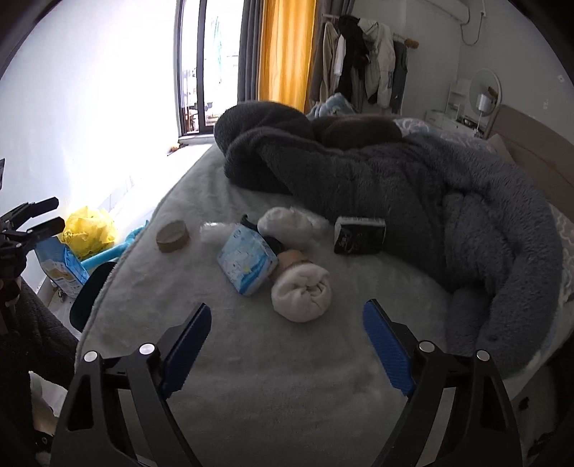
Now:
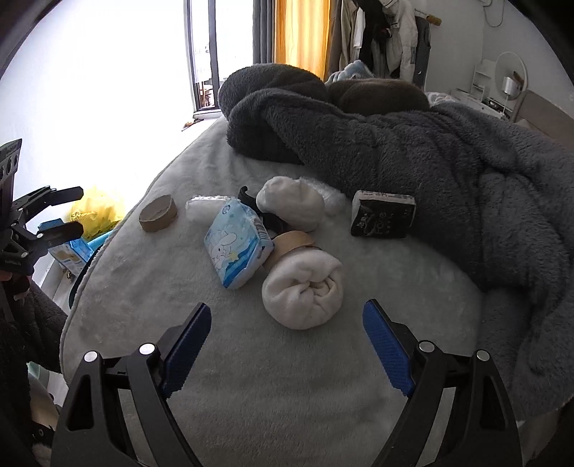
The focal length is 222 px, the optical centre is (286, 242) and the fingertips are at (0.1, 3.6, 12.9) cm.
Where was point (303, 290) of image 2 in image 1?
[303, 291]
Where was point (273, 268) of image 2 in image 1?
[279, 277]
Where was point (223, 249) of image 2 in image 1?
[237, 264]
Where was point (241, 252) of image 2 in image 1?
[253, 266]
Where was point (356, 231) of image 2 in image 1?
[338, 249]
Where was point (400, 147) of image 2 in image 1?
[373, 178]
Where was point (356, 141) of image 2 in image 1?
[337, 175]
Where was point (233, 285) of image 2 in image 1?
[248, 291]
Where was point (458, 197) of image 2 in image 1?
[422, 216]
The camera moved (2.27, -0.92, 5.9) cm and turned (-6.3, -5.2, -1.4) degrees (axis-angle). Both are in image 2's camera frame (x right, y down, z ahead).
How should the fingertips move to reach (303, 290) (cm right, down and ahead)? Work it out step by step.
In image 1: (303, 291)
Lens distortion: small
Without the rotation = (303, 291) rotated by (6.3, 5.2, 1.4) degrees = (322, 267)
Disparity in y = 267 - 290 = -23 px
Pixels from centre = 267 - 242 = 25 px
Depth = (focal length × move down - pixels from centre × move ahead) / disparity = (222 × (-0.92) - 25 × 5.9) / (-23) = (-204.24 - 147.5) / (-23) = -351.74 / (-23) = 15.3 cm
Right of the camera = (x - centre x) × depth / focal length = (303 - 286) × 15.3 / 222 = 1.2 cm
Down from the camera = (y - centre y) × depth / focal length = (290 - 242) × 15.3 / 222 = 3.3 cm
Offset = (right, down, depth) - fingertips = (1.2, 3.3, 15.3) - (0.1, 3.6, 12.9) = (1.1, -0.3, 2.4) cm
Between the fingers? no
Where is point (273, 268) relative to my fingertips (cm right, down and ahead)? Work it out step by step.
In image 1: (279, 277)
Lens distortion: small
Without the rotation = (279, 277) rotated by (6.3, 5.2, 1.4) degrees = (299, 252)
Disparity in x = 299 - 273 = 26 px
Pixels from centre = 299 - 286 = 13 px
Depth = (focal length × move right - pixels from centre × move ahead) / disparity = (222 × 2.27 - 13 × 5.9) / 26 = (503.94 - 76.7) / 26 = 427.24 / 26 = 16.4 cm
Right of the camera = (x - centre x) × depth / focal length = (273 - 286) × 16.4 / 222 = -1.0 cm
Down from the camera = (y - centre y) × depth / focal length = (268 - 242) × 16.4 / 222 = 1.9 cm
Offset = (right, down, depth) - fingertips = (-1.0, 1.9, 16.4) - (0.1, 3.6, 12.9) = (-1.1, -1.7, 3.5) cm
Between the fingers? no
